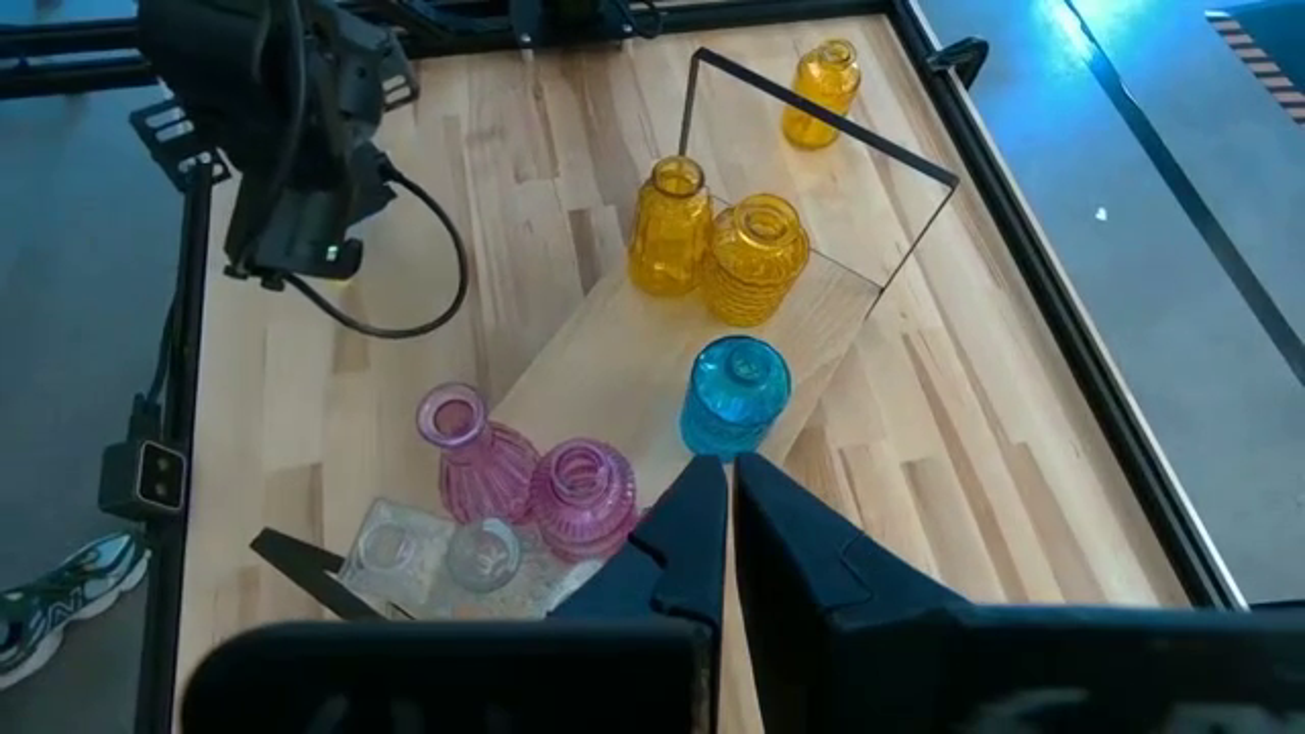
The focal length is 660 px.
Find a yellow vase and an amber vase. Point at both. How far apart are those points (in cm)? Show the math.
Yellow vase: at (673, 217), depth ≈ 45.8 cm
Amber vase: at (759, 253), depth ≈ 44.8 cm
Difference across the image ≈ 6.4 cm
Depth difference = 45.8 - 44.8 = 1.0 cm
Straight-line distance = √(difference across the image² + depth difference²) = √(6.4² + 1.0²) = 6.5 cm
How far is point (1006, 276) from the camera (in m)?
0.621
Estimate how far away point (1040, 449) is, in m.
0.548
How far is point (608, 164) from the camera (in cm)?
64.6
